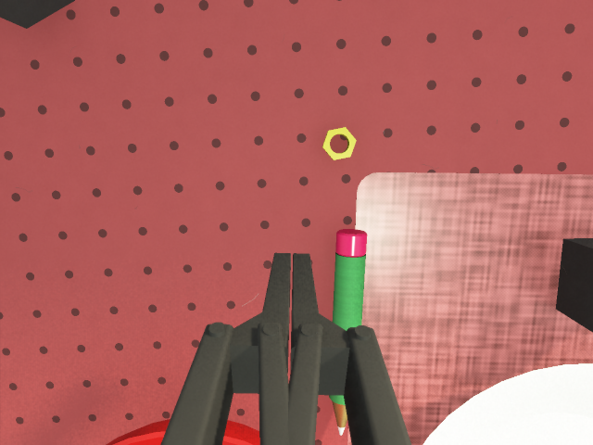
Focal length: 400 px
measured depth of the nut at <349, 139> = 8 inches
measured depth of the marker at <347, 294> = 9 inches
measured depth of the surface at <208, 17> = 8 inches
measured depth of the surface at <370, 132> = 9 inches
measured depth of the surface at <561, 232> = 9 inches
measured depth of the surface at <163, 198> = 9 inches
